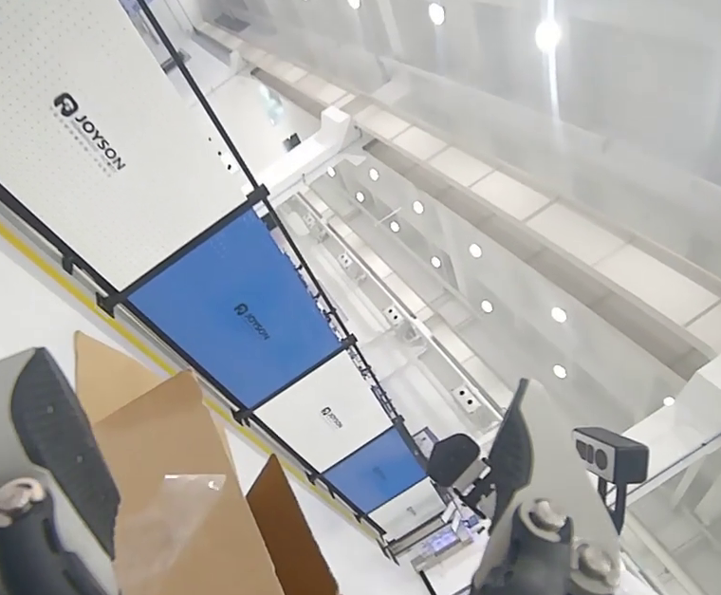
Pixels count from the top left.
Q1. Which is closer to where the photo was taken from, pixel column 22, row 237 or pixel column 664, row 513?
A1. pixel column 22, row 237

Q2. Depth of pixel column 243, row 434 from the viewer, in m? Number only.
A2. 3.4

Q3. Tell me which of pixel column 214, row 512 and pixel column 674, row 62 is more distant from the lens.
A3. pixel column 674, row 62

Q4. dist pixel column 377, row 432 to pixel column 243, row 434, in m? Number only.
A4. 1.6

